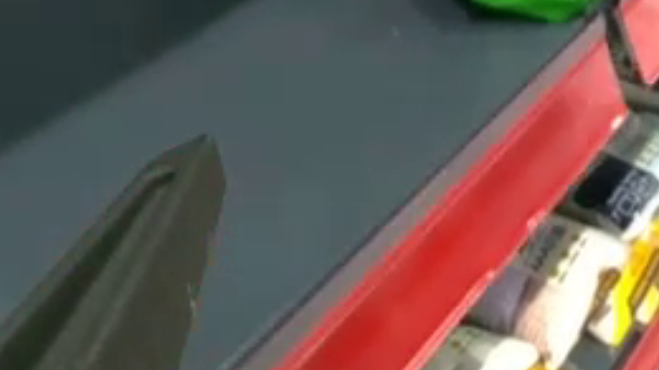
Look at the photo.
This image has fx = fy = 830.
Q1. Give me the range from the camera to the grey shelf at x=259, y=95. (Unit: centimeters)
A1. Close to 34.3 centimeters.

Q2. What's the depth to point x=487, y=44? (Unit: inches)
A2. Around 13.8 inches.

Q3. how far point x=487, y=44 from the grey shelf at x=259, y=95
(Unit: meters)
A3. I get 0.097 meters.

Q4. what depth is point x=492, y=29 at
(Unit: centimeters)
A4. I'd say 35.8 centimeters.

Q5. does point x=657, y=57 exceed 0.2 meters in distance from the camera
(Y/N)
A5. Y

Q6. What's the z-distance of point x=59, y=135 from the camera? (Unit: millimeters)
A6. 339 millimeters, roughly.

